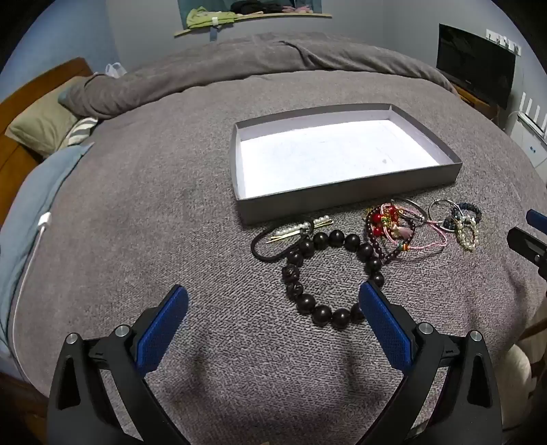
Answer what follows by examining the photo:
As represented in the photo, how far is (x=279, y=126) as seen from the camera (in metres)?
0.32

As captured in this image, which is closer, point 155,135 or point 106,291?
point 106,291

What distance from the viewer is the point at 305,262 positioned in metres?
0.18

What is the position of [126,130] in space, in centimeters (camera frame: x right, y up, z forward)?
(-45.8, 29.6, 48.6)

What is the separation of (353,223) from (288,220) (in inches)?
2.55

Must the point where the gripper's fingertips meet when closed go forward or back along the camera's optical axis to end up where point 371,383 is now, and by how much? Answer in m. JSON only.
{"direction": "back", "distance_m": 0.022}

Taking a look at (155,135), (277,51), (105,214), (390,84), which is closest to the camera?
(105,214)

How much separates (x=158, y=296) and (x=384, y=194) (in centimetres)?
25.0

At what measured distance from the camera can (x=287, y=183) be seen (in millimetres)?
245

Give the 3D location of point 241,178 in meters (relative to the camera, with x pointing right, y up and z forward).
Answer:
(-0.039, 0.057, 0.246)

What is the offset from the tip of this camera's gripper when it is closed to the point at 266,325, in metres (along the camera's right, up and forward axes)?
(-0.005, -0.039, 0.015)

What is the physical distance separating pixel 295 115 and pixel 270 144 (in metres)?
0.07

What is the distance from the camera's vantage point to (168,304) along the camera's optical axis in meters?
0.09

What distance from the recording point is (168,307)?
8.7cm

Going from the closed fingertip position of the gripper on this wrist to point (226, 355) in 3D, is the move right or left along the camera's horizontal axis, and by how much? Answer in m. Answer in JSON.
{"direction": "left", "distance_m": 0.035}

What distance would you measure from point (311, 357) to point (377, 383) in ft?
0.18

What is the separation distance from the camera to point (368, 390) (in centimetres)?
10.6

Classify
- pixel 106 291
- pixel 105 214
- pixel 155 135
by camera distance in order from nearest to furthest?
pixel 106 291 → pixel 105 214 → pixel 155 135

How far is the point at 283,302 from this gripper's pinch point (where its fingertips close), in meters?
0.04

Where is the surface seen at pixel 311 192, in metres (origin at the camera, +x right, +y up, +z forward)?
(0.034, 0.031, 0.187)

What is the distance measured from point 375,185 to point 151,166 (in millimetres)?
354

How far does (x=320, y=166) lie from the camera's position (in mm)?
258

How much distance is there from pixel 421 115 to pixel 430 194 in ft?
0.95

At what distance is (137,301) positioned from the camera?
0.16m

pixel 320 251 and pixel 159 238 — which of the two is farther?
pixel 159 238

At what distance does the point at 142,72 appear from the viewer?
28.29 inches

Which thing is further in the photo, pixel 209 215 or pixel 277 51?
pixel 277 51
